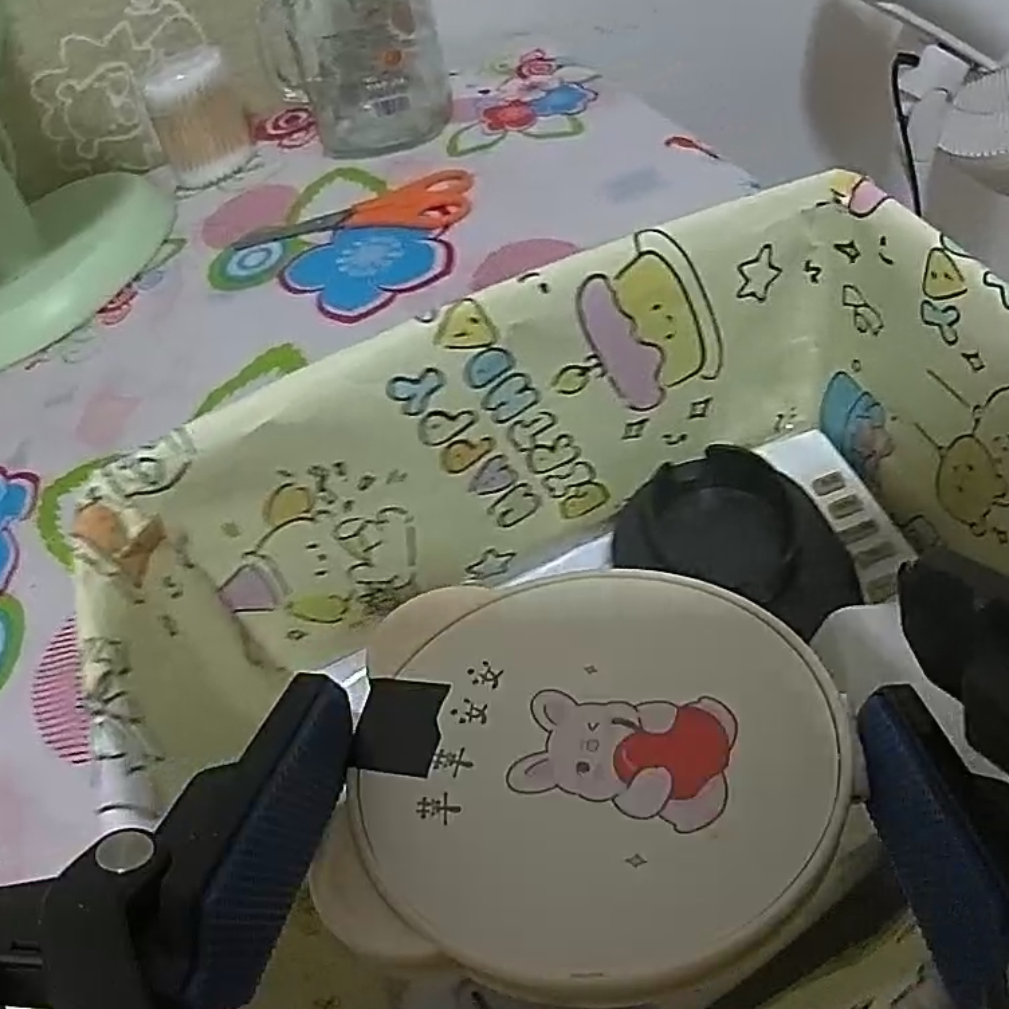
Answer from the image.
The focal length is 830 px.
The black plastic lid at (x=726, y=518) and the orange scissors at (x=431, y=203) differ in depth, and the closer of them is the black plastic lid.
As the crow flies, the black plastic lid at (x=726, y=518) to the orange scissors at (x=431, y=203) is 10.3 inches.
